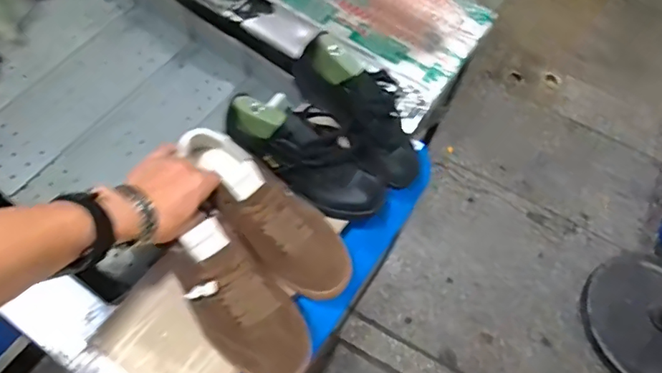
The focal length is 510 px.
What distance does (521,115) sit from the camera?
172.0 centimetres

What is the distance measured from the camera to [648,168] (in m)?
1.666

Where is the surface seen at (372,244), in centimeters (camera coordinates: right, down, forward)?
(6.2, 8.6, 74.8)

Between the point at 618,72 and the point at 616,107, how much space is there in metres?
0.164

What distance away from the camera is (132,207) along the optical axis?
1.574 feet

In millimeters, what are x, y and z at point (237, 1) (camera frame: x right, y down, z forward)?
(-152, -301, 825)

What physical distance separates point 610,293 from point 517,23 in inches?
45.83

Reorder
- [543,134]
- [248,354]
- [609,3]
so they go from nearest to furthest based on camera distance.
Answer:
[248,354] < [543,134] < [609,3]

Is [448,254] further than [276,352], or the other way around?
[448,254]

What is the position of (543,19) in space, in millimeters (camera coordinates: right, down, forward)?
(867, -680, 2073)

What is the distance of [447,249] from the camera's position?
1513 millimetres

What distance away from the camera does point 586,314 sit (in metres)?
1.413

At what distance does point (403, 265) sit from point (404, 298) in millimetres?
96

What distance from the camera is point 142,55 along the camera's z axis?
32.34 inches

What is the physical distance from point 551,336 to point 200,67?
1.150 m

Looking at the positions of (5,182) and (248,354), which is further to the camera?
(5,182)

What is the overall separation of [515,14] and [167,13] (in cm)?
166.1

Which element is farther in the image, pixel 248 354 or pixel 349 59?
pixel 349 59

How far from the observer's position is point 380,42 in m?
0.927

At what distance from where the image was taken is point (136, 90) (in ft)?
2.601

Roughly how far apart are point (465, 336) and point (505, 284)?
0.683 ft

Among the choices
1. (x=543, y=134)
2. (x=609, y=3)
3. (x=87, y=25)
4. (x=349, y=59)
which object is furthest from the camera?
(x=609, y=3)

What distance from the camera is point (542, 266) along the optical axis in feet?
4.872
